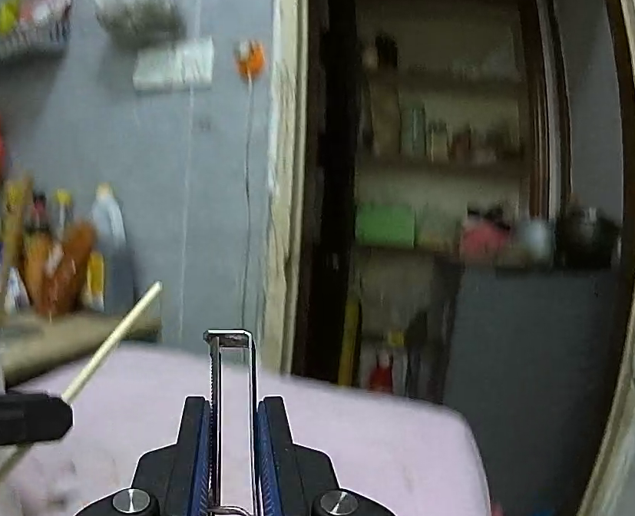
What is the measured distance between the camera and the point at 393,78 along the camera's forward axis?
6.565ft

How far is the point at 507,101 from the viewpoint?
1.976 m

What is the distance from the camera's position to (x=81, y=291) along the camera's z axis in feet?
2.642

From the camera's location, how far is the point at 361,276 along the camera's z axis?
6.946 feet

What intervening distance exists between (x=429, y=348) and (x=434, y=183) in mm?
865

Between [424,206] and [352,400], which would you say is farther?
[424,206]

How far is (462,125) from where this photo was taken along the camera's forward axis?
6.637 feet

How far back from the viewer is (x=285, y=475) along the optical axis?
89mm

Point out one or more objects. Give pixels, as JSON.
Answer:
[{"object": "metal wire peeler", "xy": [210, 431]}]

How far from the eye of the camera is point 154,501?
2.95 inches

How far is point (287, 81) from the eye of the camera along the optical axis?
2.721 feet

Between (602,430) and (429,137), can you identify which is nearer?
(602,430)

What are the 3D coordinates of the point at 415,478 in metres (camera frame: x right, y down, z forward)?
(0.087, 0.179, 0.357)

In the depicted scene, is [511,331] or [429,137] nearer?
[511,331]

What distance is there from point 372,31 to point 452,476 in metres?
2.118

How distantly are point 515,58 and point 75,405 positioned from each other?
2155 mm

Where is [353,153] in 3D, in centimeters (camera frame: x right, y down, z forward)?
(13.5, -37.0, 165.5)

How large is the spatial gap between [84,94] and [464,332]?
3.420 ft
